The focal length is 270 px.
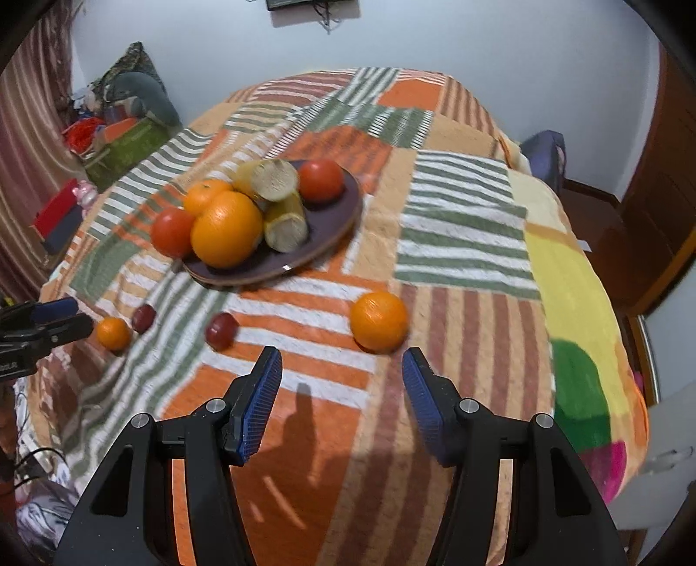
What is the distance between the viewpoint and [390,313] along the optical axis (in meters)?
0.156

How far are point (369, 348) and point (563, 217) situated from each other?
1.089ft

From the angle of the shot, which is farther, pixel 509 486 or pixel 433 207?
pixel 433 207

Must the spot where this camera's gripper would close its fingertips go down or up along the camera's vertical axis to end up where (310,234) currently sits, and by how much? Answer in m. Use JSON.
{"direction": "up", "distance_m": 0.084}

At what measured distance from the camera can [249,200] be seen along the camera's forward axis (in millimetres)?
203

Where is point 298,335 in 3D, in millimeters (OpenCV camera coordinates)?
(-28, 31, 177)

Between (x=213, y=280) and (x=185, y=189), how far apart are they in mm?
239

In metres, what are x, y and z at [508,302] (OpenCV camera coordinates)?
(0.127, 0.011, 0.175)

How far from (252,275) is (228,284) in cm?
2.1

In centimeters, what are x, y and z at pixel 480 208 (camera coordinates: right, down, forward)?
(13.1, -7.5, 22.1)

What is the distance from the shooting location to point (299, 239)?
0.726 ft

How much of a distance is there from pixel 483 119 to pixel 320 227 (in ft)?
1.473

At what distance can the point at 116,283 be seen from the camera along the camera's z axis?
0.742 feet

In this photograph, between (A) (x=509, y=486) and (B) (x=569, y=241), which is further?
(B) (x=569, y=241)

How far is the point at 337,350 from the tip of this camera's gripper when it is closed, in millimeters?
40

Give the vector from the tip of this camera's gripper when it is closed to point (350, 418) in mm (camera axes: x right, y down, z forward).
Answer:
(5, 37, 12)

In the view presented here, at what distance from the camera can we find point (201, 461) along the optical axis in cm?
5.1

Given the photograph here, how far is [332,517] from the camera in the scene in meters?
0.098

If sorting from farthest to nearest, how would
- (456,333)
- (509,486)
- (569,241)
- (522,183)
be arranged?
(522,183) > (569,241) > (456,333) > (509,486)

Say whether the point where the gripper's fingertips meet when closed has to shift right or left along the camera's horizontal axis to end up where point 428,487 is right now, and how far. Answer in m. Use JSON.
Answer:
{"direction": "right", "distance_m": 0.045}

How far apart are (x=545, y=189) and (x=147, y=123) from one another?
1.799 metres

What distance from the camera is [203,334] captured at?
0.602ft

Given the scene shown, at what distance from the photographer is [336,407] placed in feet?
0.476

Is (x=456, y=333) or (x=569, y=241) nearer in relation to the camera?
(x=456, y=333)

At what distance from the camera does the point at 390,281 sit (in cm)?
20.1

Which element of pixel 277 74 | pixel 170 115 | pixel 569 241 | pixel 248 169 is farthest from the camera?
pixel 170 115

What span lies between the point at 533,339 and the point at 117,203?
573 mm
